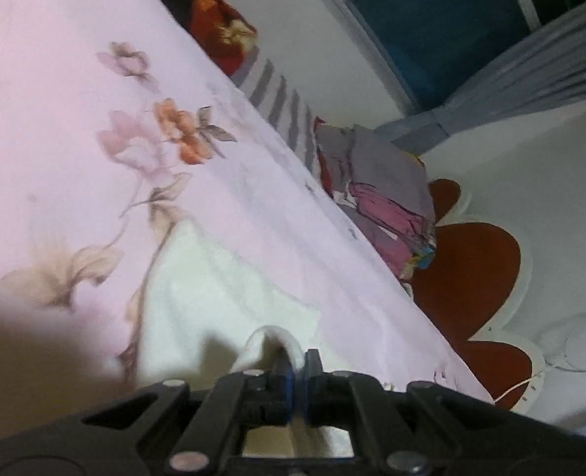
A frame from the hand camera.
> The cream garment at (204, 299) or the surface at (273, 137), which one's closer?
Going with the cream garment at (204, 299).
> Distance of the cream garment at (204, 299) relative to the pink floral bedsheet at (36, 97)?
roughly 5.4in
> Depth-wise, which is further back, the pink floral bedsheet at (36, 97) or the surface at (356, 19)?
The surface at (356, 19) is farther.
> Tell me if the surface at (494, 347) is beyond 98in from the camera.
nope
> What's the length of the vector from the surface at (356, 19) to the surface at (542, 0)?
My estimate is 41.5in.
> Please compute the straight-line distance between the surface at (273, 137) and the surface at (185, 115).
Roughly 5.7in.
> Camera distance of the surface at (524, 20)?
It's about 54.6in away.
